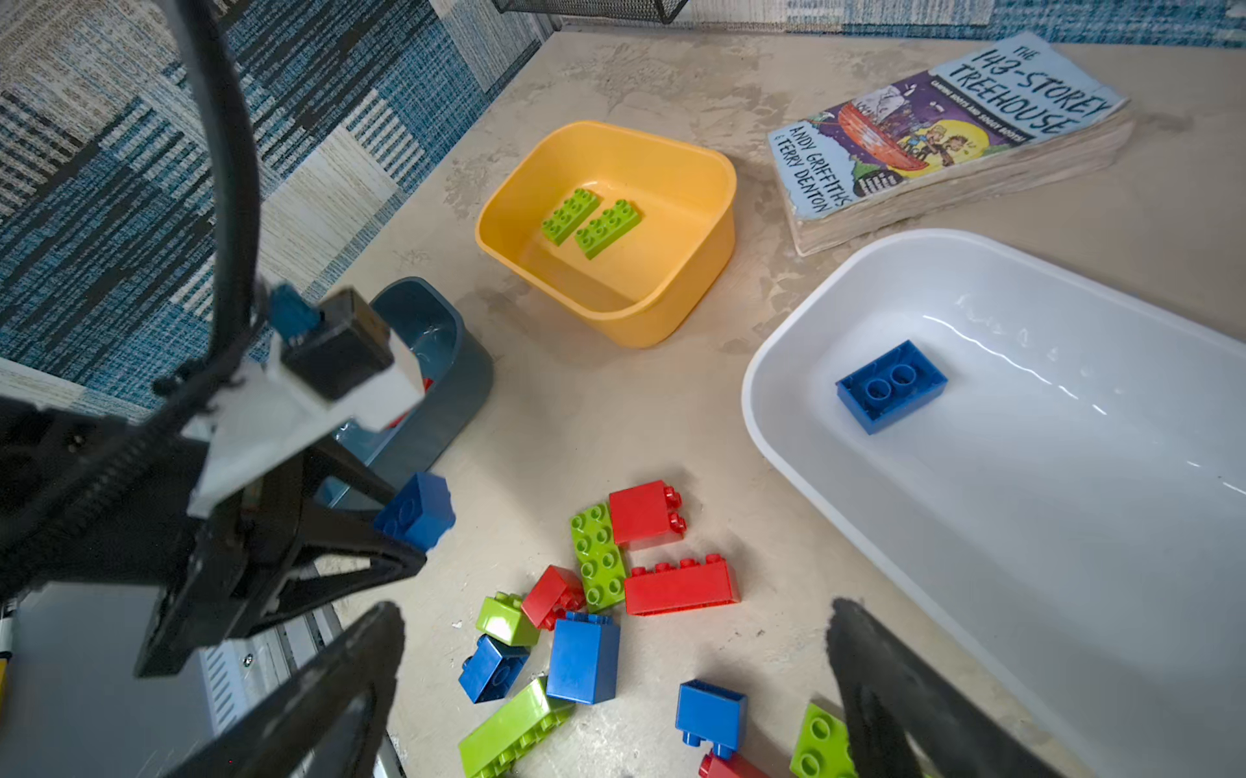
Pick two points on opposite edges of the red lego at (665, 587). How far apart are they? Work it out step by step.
Actual size ≈ 6.7 cm
Edge pixels: (625, 594), (733, 577)
Apparent size = √((733 - 625)² + (594 - 577)²) = 109 px
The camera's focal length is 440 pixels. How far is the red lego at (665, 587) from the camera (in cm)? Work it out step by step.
Distance = focal length · actual size / apparent size = 440 · 6.7 / 109 = 27.0 cm
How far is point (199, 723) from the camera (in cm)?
39.1
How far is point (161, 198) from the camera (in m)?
0.546
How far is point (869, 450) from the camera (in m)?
0.279
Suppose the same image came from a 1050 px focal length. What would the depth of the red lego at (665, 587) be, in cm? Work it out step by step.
Distance = focal length · actual size / apparent size = 1050 · 6.7 / 109 = 64.5 cm
